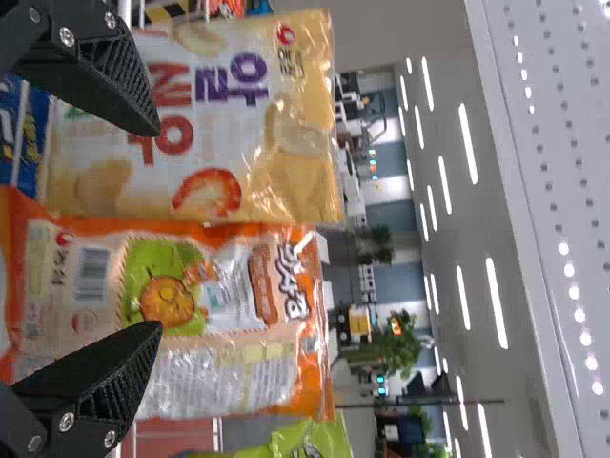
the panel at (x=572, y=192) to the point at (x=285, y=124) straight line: 22 cm
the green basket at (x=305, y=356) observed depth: no green basket in this image
